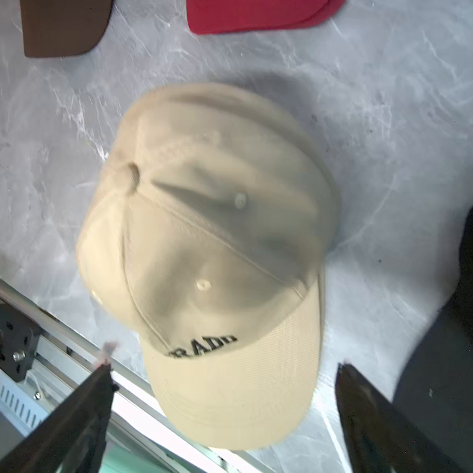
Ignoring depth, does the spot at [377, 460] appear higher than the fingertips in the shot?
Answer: No.
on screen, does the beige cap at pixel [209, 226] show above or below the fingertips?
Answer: The beige cap at pixel [209, 226] appears above the fingertips in the image.
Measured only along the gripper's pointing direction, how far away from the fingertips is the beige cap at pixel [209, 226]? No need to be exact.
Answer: Around 6 centimetres forward.
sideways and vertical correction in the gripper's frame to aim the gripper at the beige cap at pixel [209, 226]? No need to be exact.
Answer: Move 1 centimetre left and 3 centimetres up.
